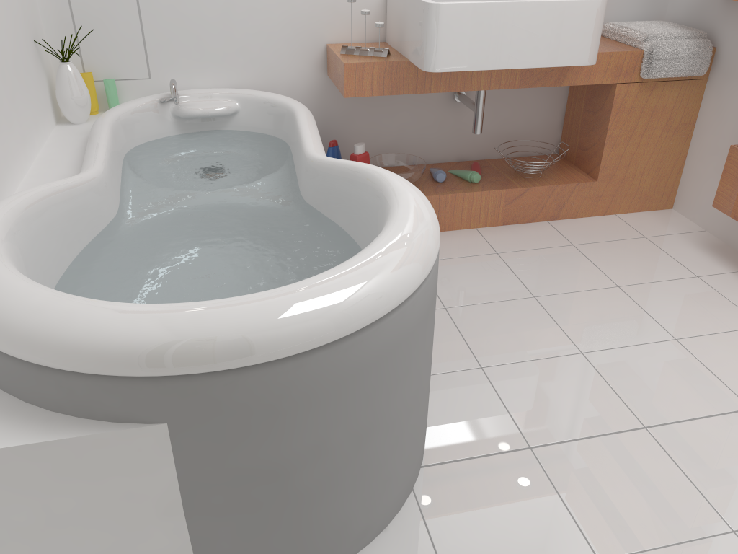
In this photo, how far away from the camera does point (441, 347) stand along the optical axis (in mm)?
2006

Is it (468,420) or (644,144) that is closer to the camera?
(468,420)

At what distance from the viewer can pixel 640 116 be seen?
104 inches

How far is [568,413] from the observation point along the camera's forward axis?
175 centimetres

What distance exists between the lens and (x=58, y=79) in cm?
225

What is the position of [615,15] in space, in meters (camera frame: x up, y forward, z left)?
(1.14, 2.78, -1.07)

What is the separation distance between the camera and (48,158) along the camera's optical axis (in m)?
2.04

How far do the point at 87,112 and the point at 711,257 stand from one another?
245 cm

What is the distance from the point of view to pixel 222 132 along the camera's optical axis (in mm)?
2469

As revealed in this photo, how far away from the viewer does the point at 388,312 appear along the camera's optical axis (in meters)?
1.14

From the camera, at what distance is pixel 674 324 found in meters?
2.13

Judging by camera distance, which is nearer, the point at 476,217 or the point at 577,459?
the point at 577,459

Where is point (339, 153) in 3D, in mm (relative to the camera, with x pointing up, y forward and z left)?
(517, 2671, 122)

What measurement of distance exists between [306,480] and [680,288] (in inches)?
68.2

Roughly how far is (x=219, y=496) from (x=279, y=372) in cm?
27

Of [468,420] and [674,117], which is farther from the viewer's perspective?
[674,117]

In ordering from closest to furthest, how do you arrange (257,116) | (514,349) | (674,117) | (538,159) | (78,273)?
(78,273), (514,349), (257,116), (674,117), (538,159)

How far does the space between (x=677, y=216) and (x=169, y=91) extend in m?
2.24

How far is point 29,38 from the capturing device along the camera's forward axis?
83.2 inches

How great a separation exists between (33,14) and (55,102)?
304mm

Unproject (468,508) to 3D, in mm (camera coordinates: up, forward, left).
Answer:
(-533, 1476, -230)

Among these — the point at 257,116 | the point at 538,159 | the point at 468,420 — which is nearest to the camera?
the point at 468,420

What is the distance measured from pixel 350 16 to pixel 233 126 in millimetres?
640
